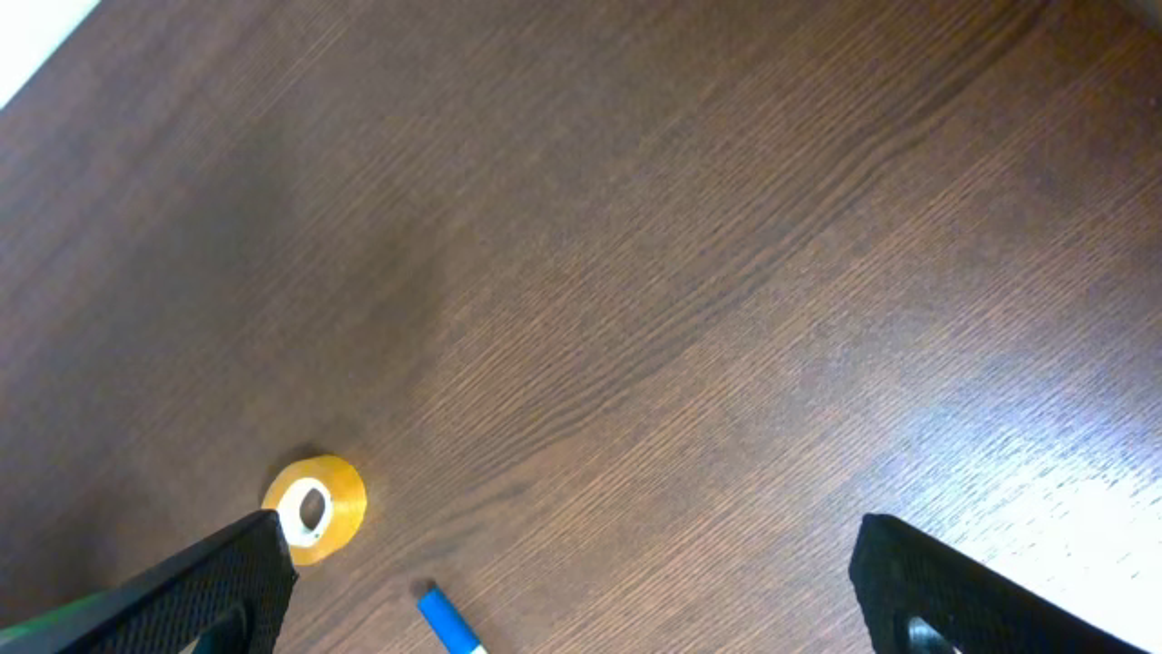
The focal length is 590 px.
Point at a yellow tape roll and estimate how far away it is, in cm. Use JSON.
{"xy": [324, 473], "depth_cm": 32.0}
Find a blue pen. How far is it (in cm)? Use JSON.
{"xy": [445, 627], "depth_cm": 30.9}
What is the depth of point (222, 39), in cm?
37.0
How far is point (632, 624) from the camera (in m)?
0.302
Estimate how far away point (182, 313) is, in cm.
36.3
